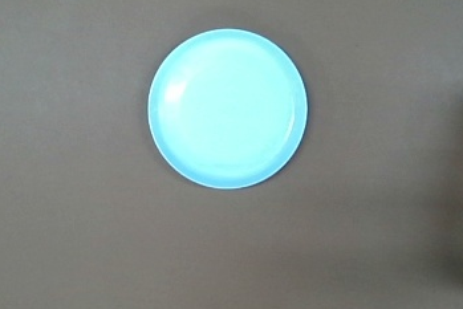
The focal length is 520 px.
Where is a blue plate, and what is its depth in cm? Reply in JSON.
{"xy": [227, 109], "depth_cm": 61.6}
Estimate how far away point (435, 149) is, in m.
0.620
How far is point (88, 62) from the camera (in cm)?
62.0
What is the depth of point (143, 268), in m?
0.640
